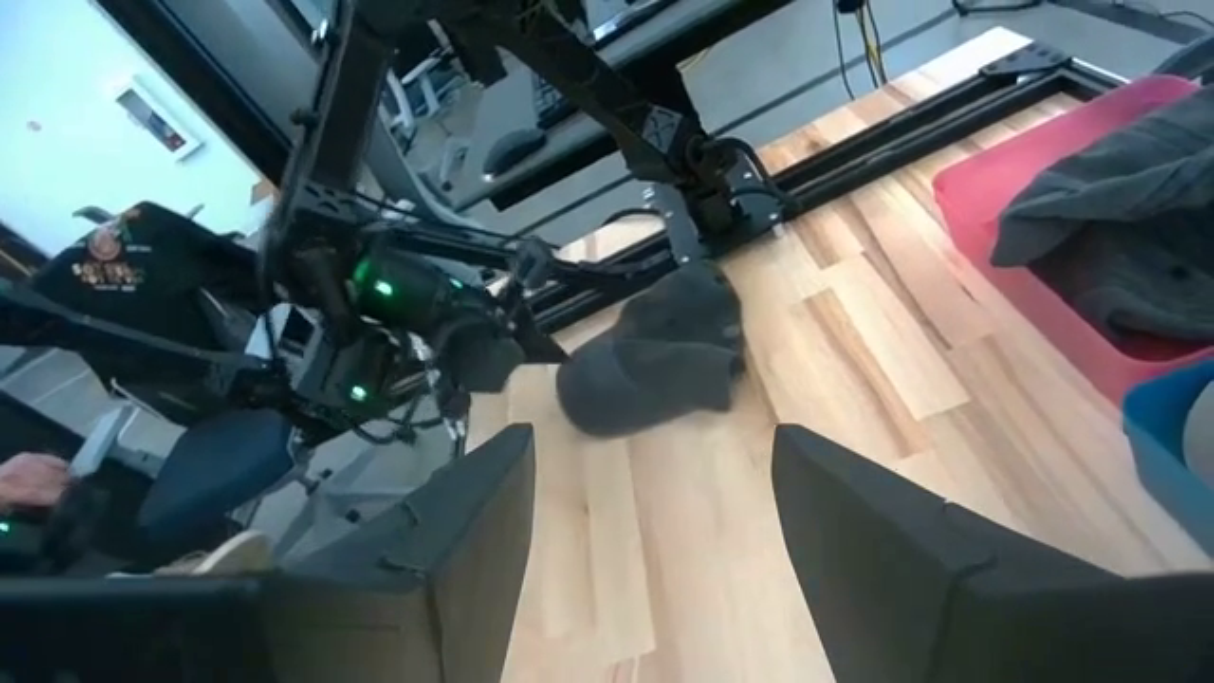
width across the hat: 19 cm.
